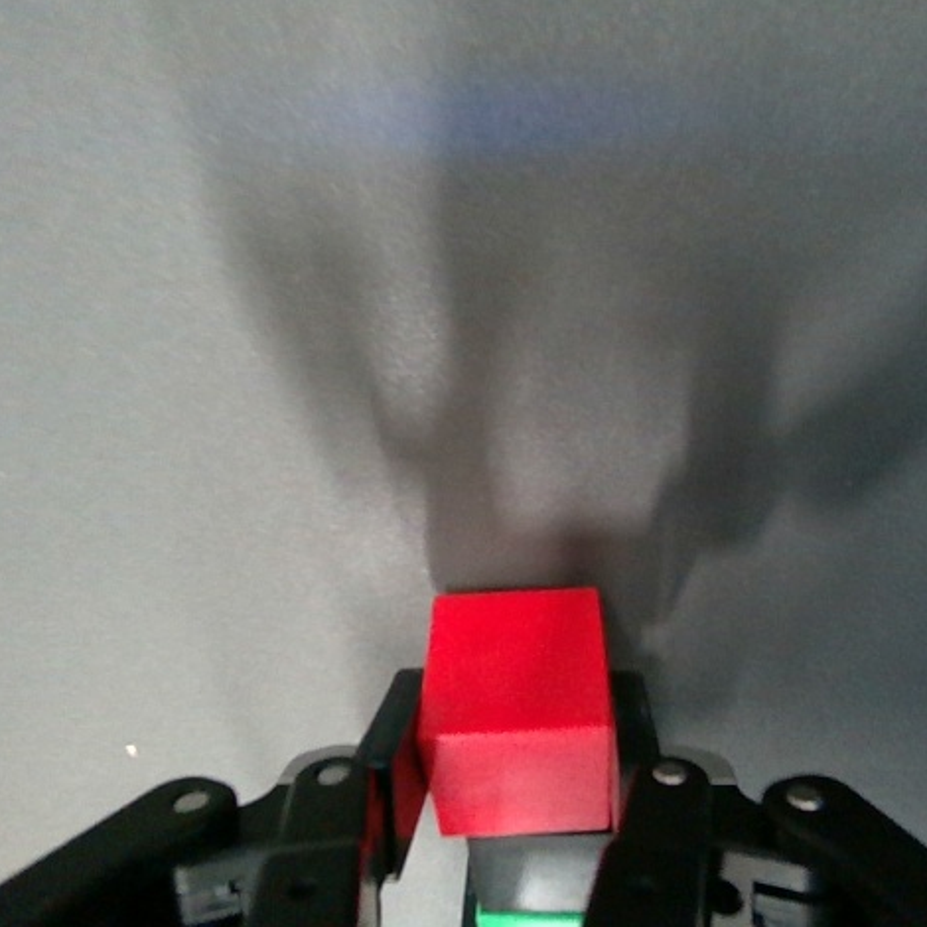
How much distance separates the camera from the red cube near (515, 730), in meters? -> Maybe 0.129 m.
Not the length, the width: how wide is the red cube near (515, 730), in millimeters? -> Around 33 mm across.
